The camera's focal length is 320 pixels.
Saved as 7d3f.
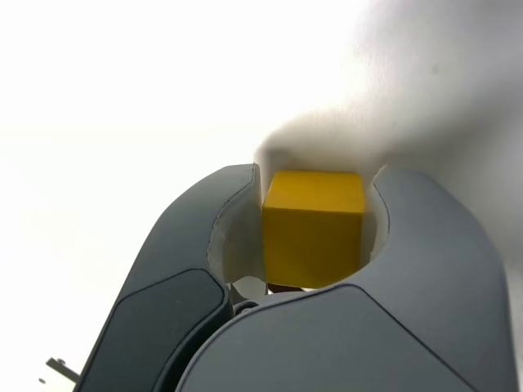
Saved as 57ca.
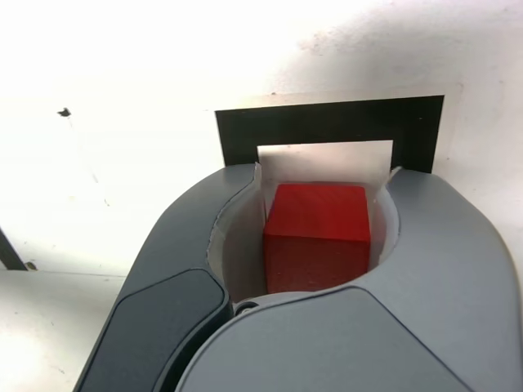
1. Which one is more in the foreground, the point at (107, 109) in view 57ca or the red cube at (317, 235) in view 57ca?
the red cube at (317, 235) in view 57ca
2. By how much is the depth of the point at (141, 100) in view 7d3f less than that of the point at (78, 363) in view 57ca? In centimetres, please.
14.2 cm
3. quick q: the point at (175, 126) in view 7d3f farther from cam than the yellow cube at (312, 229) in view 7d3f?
yes
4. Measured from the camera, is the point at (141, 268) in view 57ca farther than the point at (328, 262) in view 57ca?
no
